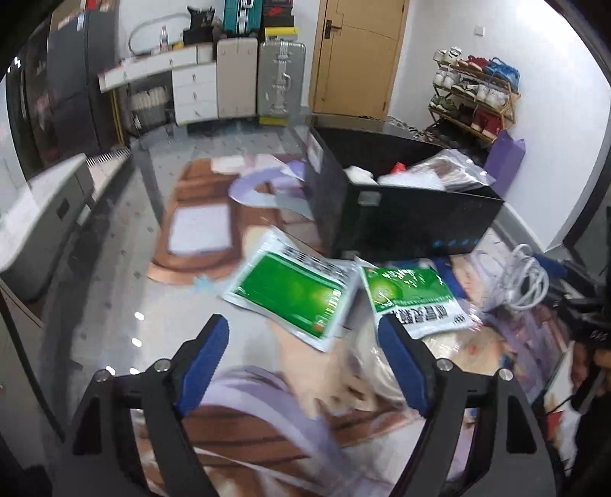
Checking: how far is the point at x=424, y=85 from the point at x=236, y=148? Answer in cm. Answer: 186.4
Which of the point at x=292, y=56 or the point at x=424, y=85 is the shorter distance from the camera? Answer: point at x=292, y=56
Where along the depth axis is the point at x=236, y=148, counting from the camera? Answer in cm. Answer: 131.2
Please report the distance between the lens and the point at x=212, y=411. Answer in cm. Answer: 10.0
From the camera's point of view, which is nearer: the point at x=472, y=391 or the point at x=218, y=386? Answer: point at x=472, y=391
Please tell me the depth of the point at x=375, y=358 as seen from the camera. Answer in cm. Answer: 12.3
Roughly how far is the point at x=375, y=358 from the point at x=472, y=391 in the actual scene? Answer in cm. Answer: 7.1
